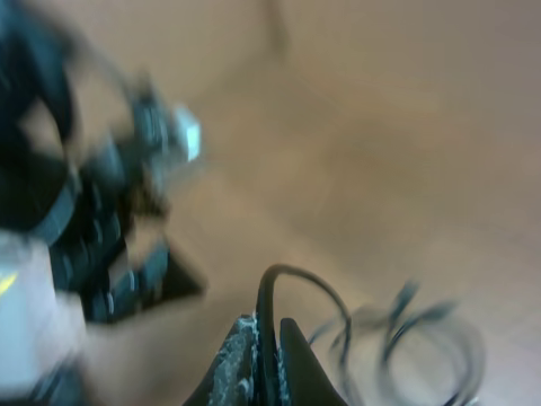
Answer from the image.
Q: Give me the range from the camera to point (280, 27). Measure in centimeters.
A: The camera is separated from point (280, 27) by 89.7 cm.
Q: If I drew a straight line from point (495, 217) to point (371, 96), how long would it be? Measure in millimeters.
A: The distance of point (495, 217) from point (371, 96) is about 373 mm.
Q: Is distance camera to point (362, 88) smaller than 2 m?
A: yep
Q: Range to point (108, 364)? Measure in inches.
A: The camera sees point (108, 364) at a depth of 21.3 in.
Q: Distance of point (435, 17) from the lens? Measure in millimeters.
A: Along the camera's viewing axis, point (435, 17) is 571 mm out.
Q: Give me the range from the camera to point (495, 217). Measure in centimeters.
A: The camera is separated from point (495, 217) by 50.7 cm.
